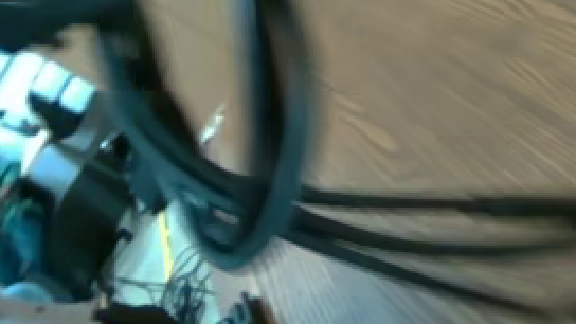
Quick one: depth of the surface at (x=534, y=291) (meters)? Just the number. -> 0.40
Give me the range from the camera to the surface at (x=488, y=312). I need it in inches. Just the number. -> 17
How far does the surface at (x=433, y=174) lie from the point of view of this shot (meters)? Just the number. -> 0.53
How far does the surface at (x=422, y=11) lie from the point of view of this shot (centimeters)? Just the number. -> 66
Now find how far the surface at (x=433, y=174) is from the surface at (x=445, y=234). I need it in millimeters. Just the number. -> 59
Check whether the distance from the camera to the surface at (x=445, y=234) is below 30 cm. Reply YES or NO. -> NO.
